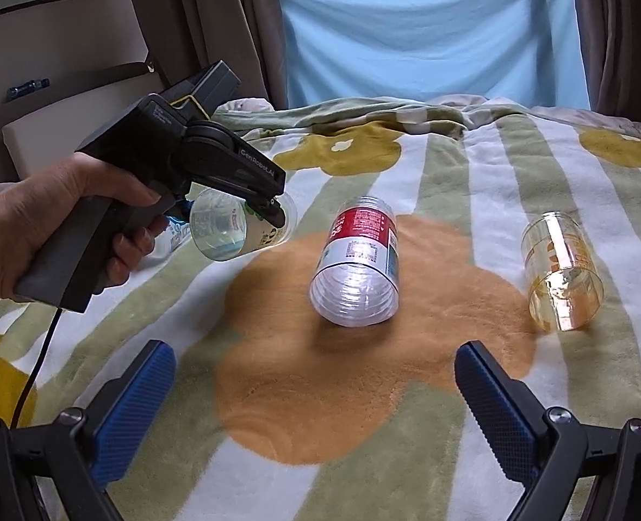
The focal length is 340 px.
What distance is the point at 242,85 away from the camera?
3.298 ft

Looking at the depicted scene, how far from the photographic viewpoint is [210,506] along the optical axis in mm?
145

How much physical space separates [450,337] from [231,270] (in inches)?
9.14

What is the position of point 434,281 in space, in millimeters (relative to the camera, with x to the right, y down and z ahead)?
(96, 18, 273)

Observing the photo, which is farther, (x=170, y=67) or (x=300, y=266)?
(x=170, y=67)

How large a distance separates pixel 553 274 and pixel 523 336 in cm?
5.2

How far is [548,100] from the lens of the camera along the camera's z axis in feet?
2.783

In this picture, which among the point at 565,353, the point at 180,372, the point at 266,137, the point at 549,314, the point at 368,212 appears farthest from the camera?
the point at 266,137

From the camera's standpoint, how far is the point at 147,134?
16.0 cm

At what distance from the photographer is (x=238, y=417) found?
0.201 metres

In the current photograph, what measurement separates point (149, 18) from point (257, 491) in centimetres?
147.5

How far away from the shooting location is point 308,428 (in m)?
0.186

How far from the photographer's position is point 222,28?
0.877 m

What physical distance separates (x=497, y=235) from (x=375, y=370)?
7.85 inches

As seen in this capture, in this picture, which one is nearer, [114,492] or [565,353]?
[114,492]

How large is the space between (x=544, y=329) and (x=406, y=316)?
109 millimetres

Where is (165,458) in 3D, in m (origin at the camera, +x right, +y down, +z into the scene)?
(-0.100, 0.131, 0.174)

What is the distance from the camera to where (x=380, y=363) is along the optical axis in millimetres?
215

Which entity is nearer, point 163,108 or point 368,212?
point 163,108

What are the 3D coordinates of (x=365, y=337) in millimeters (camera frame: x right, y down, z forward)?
(33, 56, 238)

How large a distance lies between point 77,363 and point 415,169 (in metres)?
0.501

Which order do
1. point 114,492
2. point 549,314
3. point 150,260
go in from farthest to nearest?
1. point 150,260
2. point 549,314
3. point 114,492

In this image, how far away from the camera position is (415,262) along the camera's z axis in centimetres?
30.1
